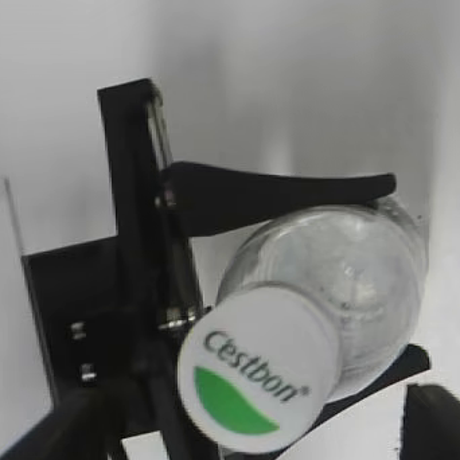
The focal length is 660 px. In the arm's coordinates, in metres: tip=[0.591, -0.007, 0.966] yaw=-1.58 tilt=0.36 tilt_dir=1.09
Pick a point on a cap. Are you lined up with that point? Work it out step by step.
Cap: pixel (254, 379)
Spot straight below the gripper: (274, 407)
Gap right in the image ≈ -0.004 m
Gap up in the image ≈ 0.005 m
Image right, in the arm's axes = (cos(yaw), sin(yaw)) = (cos(-1.58), sin(-1.58)) = (-0.009, -1.000)
Image up, in the arm's axes = (-sin(yaw), cos(yaw)) = (1.000, -0.009)
Move = gap right × image right + gap up × image up = -0.004 × (-0.009, -1.000) + 0.005 × (1.000, -0.009) = (0.005, 0.004) m
New position = tip + move = (0.591, -0.007) + (0.005, 0.004) = (0.596, -0.003) m
Distance to move = √(0.005² + 0.004²) = 0.006 m
Lined up (within 0.02 m)? 0.006 < 0.02, so yes
